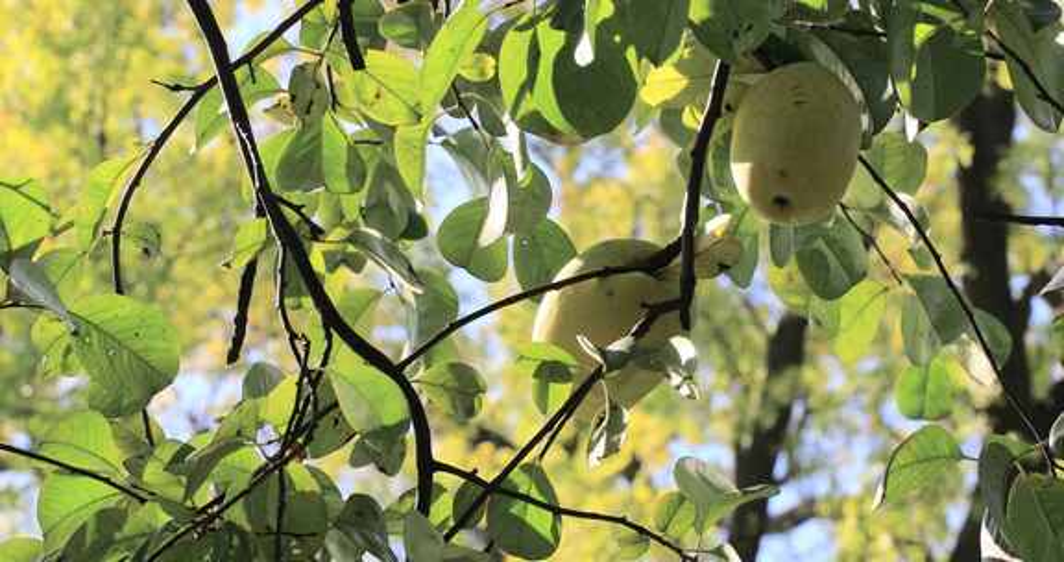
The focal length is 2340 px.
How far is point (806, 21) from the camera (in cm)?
112.5
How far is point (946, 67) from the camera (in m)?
1.07
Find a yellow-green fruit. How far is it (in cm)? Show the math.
Pixel: (606, 317)
Opposite edges: (590, 418), (614, 241)
Size in the image = sqrt((614 - 590)^2 + (418 - 241)^2) = 179 px
True size ≈ 9.0 cm
Depth = focal length * true size / size in the image = 2340 * 9.0 / 179 = 117.7 cm
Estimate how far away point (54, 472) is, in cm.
111.8
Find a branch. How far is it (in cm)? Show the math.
Pixel: (954, 293)
Opposite edges: (861, 156), (1050, 463)
Size in the image = sqrt((1050 - 861)^2 + (463 - 156)^2) = 361 px
True size ≈ 19.0 cm
Depth = focal length * true size / size in the image = 2340 * 19.0 / 361 = 123.2 cm
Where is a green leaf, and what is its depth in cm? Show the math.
Pixel: (122, 352)
Opposite edges: (104, 294), (141, 409)
Size in the image = sqrt((141 - 104)^2 + (409 - 294)^2) = 121 px
True size ≈ 5.6 cm
Depth = focal length * true size / size in the image = 2340 * 5.6 / 121 = 108.3 cm
